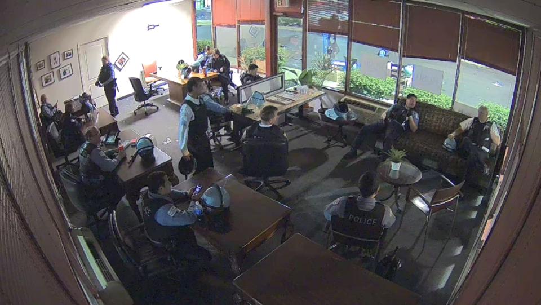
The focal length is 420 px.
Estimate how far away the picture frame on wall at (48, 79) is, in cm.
836.7
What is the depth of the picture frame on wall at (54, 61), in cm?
844.5
